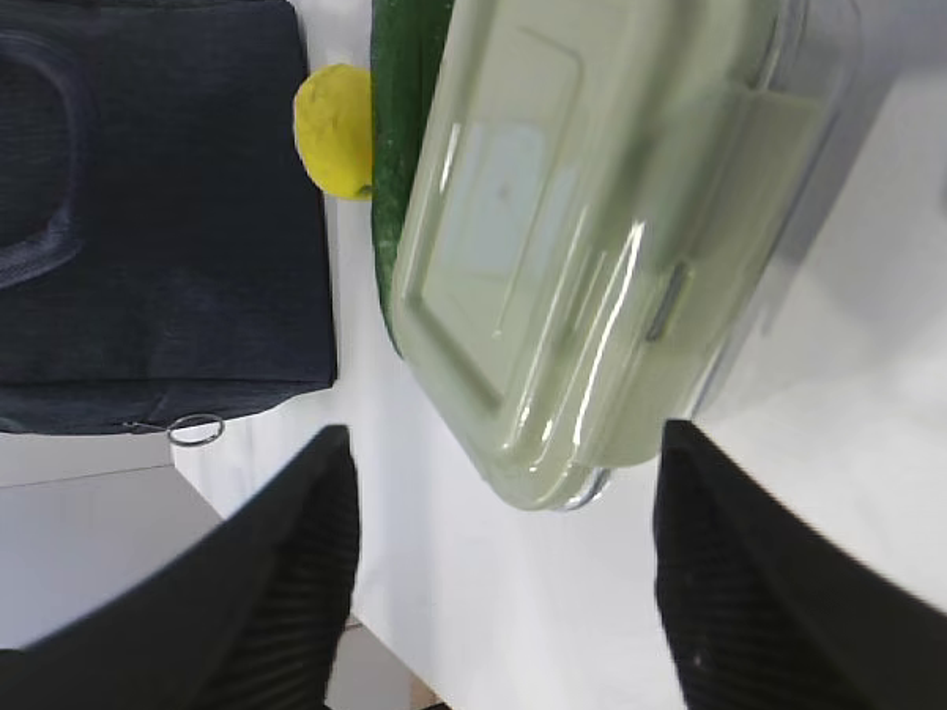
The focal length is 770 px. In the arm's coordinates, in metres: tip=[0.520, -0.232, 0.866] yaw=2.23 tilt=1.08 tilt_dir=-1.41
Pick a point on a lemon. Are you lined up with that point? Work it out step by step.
Lemon: pixel (334, 133)
Where the gripper would land, going straight down: (857, 427)
Offset right in the image: about -0.210 m
Offset up in the image: about 0.103 m
Image right, in the arm's axes = (cos(yaw), sin(yaw)) = (cos(2.23), sin(2.23)) = (-0.612, 0.790)
Image up, in the arm's axes = (-sin(yaw), cos(yaw)) = (-0.790, -0.612)
Move = offset right * image right + offset up * image up = -0.210 * (-0.612, 0.790) + 0.103 * (-0.790, -0.612) = (0.047, -0.229) m
Target = tip + move = (0.520, -0.232) + (0.047, -0.229) = (0.567, -0.461) m
Length of the move = sqrt(0.047^2 + (-0.229)^2) = 0.234 m
Lined up (within 0.02 m)? 0.234 >= 0.02, so no
